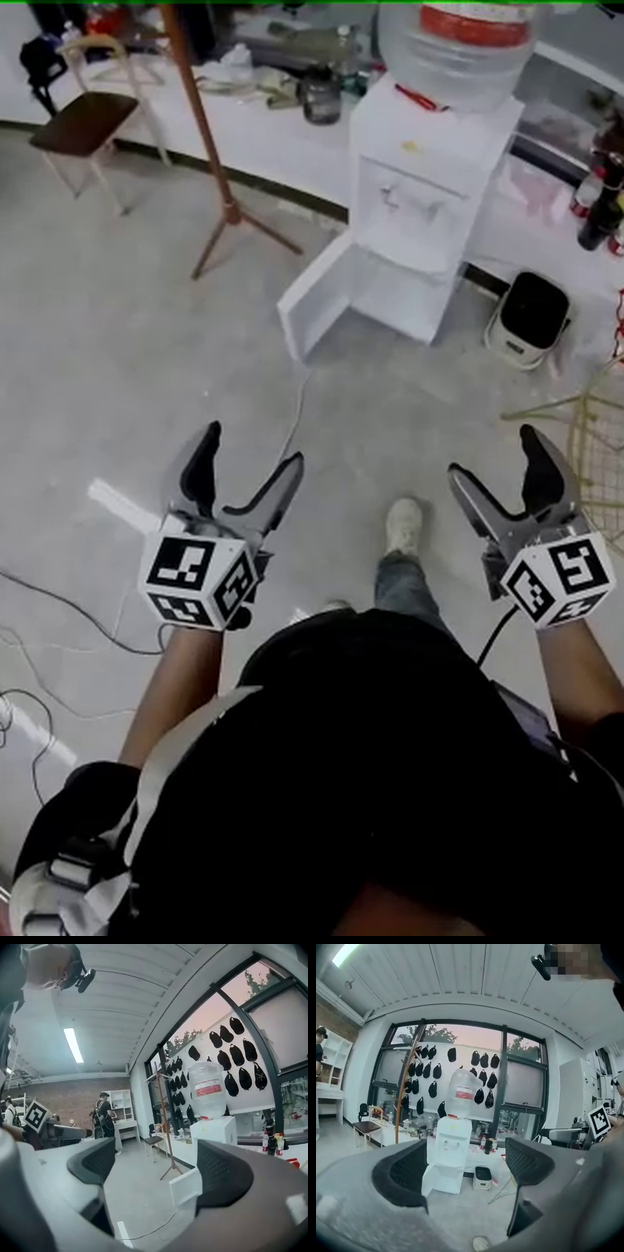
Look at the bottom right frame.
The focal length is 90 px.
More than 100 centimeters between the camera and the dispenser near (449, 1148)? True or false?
False.
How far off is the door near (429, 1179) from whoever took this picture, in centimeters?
Approx. 62.8 centimeters.
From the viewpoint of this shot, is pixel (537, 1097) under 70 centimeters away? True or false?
False.
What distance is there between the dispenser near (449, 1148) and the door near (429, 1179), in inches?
Approx. 14.2 inches.
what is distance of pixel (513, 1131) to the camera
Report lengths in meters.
Approx. 1.501 meters.
